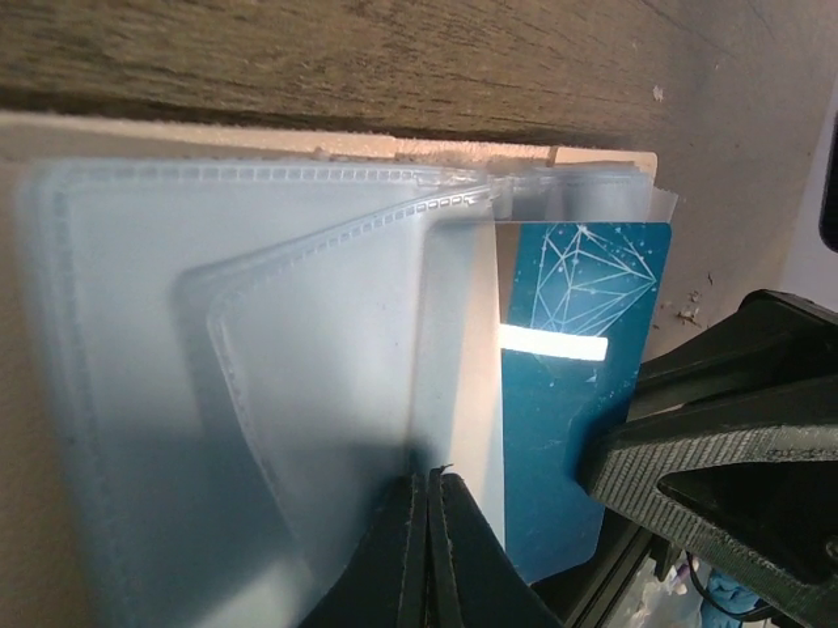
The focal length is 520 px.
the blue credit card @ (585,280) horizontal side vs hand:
Right.
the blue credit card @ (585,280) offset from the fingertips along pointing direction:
17 mm.
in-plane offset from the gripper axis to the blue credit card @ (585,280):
Right 29 mm, up 38 mm.
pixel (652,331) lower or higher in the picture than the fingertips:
Higher.
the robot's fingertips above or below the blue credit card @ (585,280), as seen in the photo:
Below.
